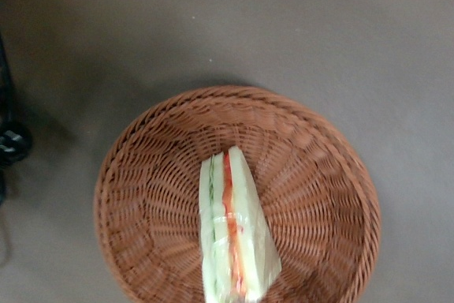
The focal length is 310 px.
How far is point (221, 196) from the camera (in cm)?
28.4
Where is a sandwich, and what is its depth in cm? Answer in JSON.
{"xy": [233, 234], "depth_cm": 26.6}
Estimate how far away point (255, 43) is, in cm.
30.4
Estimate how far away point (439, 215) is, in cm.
33.9
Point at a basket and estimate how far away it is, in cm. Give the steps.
Position in the image: (331, 196)
Endpoints: (117, 278), (359, 157)
Size in the image = √((359 − 117)² + (278 − 157)²) = 271 px
Actual size ≈ 28.5 cm
Depth = focal length × actual size ÷ size in the image = 310 × 28.5 ÷ 271 = 32.6 cm
